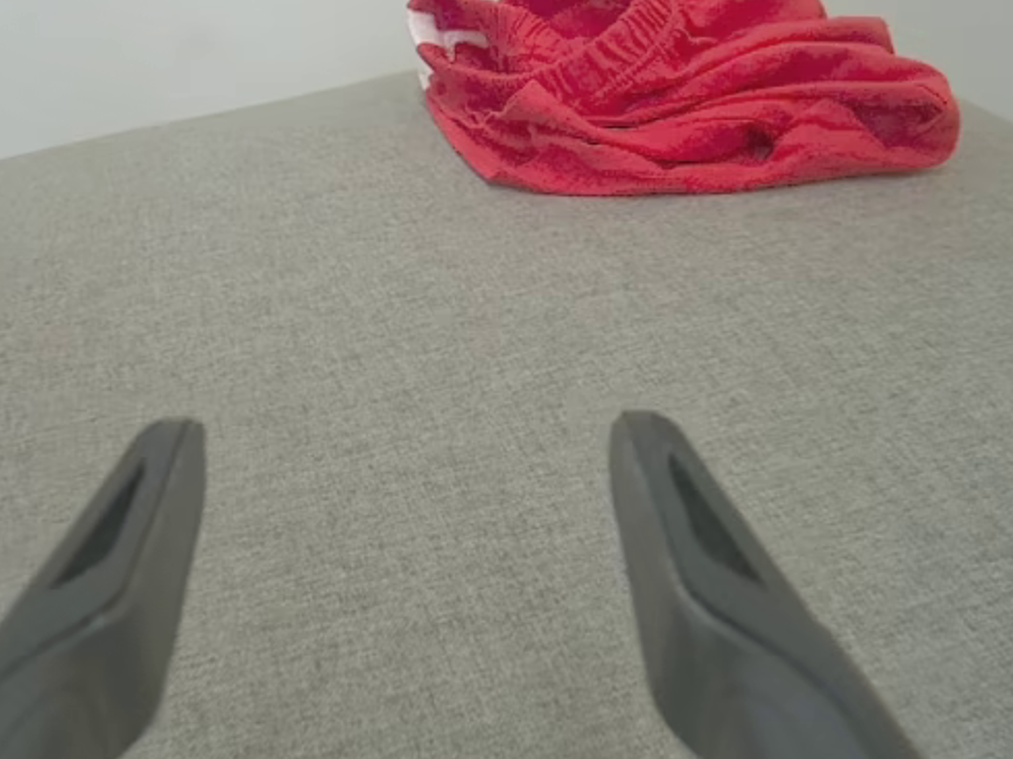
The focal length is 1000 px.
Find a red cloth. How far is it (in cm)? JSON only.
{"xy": [623, 85], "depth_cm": 33.3}
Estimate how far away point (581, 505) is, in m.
0.222
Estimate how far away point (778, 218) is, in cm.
31.0
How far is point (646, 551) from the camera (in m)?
0.096
